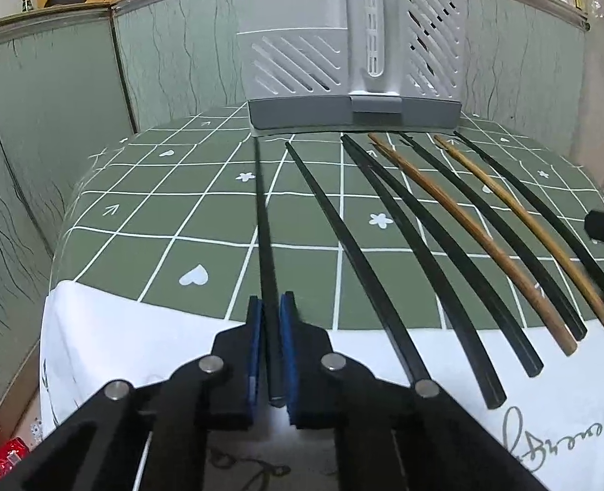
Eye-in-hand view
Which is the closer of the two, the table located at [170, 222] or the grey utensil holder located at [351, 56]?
table
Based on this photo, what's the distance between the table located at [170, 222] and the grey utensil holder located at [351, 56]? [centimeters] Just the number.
22.6
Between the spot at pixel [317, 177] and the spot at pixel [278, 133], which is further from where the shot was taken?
spot at pixel [278, 133]
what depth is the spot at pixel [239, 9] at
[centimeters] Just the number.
22.2
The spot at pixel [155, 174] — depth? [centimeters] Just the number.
23.6
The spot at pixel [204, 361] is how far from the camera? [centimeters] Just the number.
7.8
